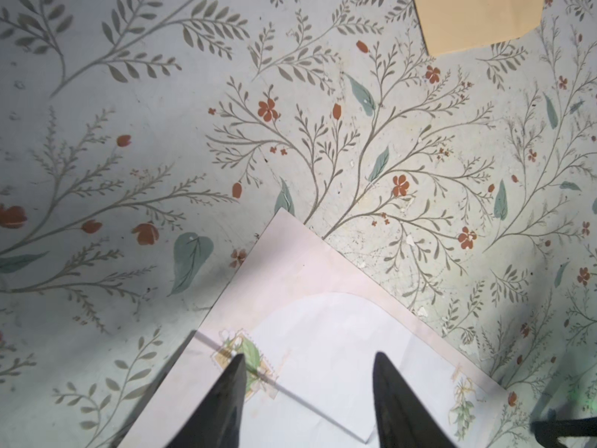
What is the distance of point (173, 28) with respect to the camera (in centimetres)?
14.4

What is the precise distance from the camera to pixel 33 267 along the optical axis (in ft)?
0.410

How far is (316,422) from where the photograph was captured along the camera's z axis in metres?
0.162

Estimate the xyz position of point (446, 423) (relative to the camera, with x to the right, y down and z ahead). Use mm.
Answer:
(117, 147, 192)

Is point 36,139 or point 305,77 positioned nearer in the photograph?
point 36,139

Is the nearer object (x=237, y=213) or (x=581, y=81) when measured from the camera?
(x=237, y=213)

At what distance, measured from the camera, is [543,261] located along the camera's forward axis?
0.748 ft

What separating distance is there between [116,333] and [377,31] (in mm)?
243

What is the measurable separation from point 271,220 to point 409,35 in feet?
0.561

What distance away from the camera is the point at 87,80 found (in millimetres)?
132

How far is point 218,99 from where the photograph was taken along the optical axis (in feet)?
0.492

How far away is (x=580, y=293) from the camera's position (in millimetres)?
242

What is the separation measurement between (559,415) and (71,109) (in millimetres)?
440

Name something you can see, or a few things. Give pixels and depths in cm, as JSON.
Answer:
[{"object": "tan envelope", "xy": [477, 24], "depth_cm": 20.9}, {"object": "letter", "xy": [318, 310], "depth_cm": 16.4}]

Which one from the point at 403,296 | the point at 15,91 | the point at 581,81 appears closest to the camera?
the point at 15,91

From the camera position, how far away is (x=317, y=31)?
168 mm

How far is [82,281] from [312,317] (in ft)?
0.411

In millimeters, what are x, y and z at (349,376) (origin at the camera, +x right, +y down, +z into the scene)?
(35, 97, 170)
